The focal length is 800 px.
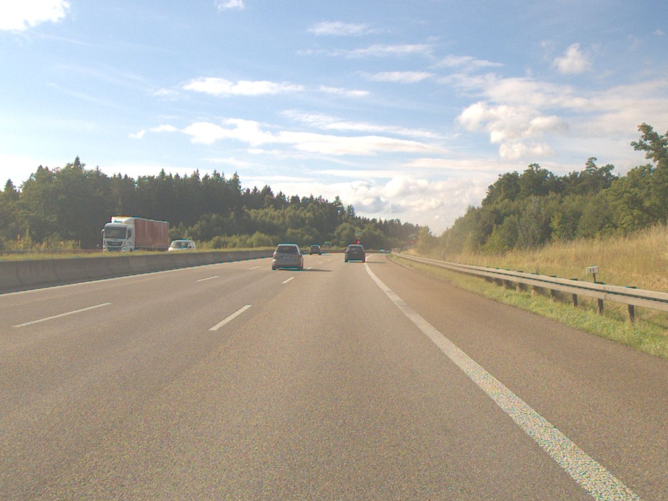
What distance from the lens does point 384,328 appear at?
48.5ft

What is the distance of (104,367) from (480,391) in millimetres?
4564

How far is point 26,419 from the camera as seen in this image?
701 cm

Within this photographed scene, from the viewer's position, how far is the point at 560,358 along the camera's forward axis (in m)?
11.0

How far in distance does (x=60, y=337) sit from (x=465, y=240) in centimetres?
6596

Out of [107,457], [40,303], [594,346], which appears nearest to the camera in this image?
[107,457]

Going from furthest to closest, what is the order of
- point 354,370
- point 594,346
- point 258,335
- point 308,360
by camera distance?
point 258,335 > point 594,346 > point 308,360 > point 354,370

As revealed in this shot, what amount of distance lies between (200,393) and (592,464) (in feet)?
13.4

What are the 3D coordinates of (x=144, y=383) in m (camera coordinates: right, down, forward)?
(-2.05, 1.37, 8.70)

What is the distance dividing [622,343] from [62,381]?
27.7 ft

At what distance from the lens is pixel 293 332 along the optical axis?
1410cm

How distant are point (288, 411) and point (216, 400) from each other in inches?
33.3

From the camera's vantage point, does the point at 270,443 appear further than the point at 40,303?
No

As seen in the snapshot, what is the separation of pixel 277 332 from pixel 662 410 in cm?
769

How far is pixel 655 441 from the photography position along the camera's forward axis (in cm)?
628

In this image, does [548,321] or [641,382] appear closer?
[641,382]

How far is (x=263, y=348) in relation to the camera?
11.8m

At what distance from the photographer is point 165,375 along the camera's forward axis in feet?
30.5

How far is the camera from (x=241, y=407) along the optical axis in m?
7.56

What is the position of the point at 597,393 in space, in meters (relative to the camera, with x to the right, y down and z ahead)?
(2.75, 1.43, 8.34)

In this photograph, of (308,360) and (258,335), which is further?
(258,335)

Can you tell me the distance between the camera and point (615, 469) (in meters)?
5.50

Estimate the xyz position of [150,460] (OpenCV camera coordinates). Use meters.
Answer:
(-1.29, 1.41, 5.68)
